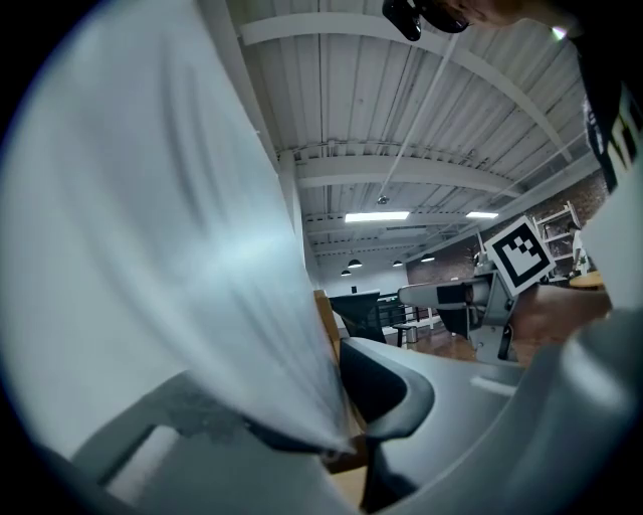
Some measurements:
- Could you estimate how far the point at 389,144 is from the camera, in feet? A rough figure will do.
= 5
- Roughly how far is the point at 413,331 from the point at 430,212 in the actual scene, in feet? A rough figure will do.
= 10
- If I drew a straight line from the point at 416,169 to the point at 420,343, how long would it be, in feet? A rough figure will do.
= 10
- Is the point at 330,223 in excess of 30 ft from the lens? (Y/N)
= N
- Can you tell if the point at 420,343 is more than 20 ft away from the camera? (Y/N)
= N
